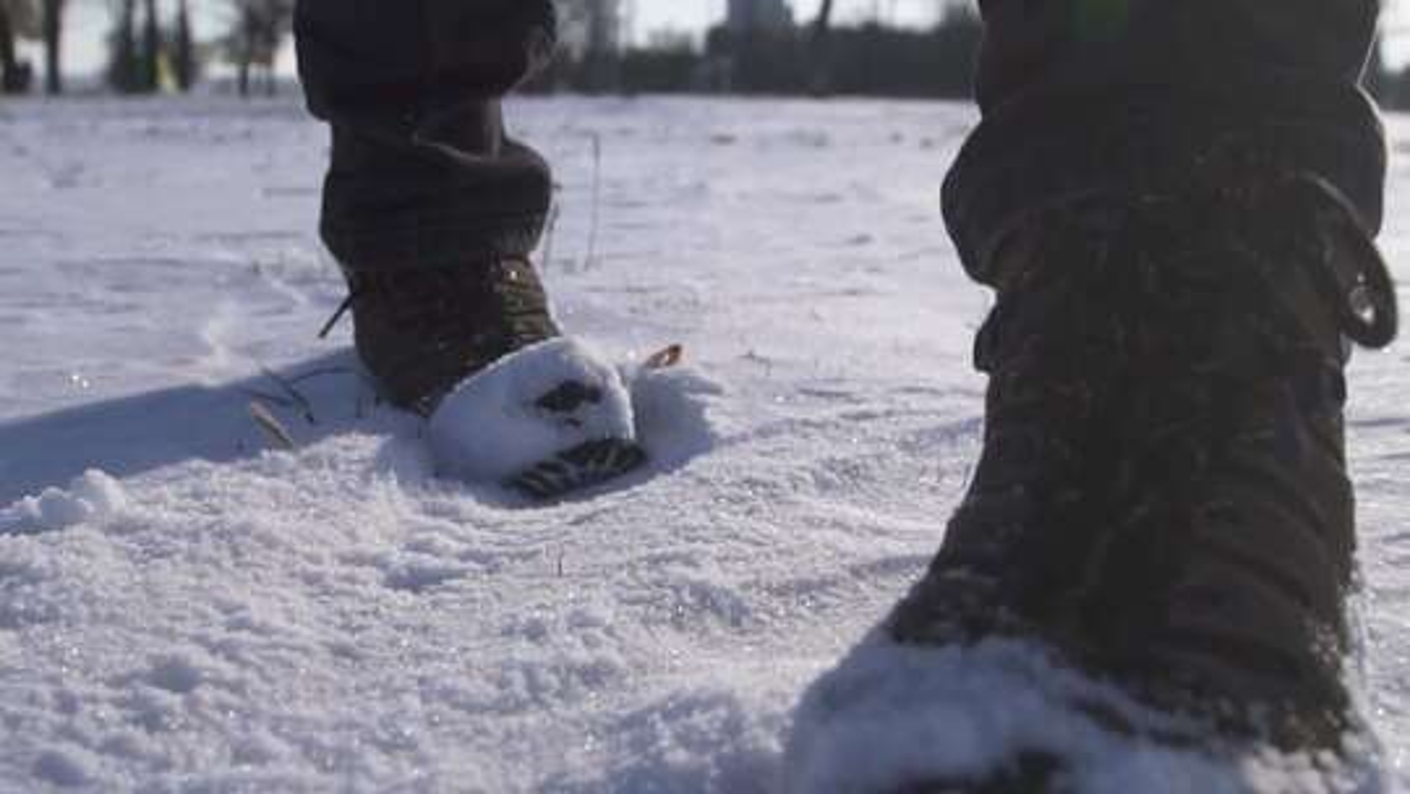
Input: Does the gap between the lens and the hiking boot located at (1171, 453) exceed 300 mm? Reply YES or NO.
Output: YES
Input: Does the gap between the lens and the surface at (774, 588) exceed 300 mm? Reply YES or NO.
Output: YES
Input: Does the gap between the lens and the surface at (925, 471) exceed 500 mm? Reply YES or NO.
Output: YES
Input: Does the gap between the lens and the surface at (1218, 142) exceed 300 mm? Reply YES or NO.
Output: YES
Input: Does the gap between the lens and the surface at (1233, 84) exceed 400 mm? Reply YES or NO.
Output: YES
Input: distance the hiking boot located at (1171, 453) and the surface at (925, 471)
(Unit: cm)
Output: 24.0 cm
